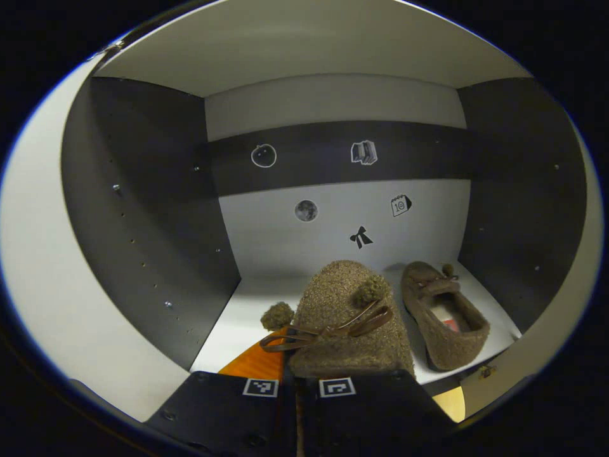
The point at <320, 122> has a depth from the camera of 294 mm.
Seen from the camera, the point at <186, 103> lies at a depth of 230 mm.
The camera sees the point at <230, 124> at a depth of 297 mm.
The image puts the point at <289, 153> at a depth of 318 mm.
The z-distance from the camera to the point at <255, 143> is 312 mm.
